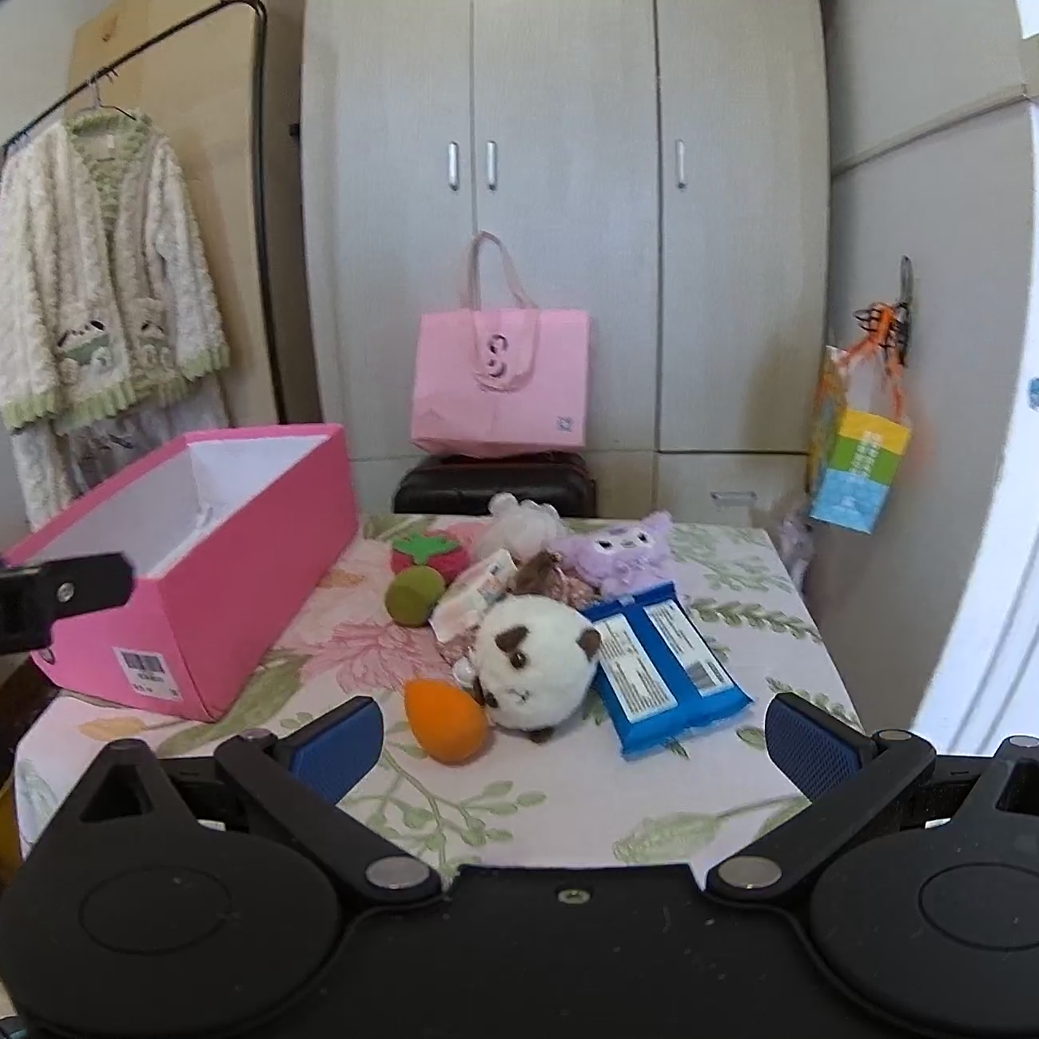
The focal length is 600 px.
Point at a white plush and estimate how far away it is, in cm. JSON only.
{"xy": [535, 648], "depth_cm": 30.0}
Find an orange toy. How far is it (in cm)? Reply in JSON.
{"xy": [447, 720], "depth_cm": 30.2}
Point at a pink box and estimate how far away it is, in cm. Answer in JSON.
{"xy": [244, 576], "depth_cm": 36.1}
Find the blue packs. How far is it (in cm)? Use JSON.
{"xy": [663, 668], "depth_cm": 35.4}
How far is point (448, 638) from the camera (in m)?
0.398
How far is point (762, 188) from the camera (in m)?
0.942
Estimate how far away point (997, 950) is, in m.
0.035
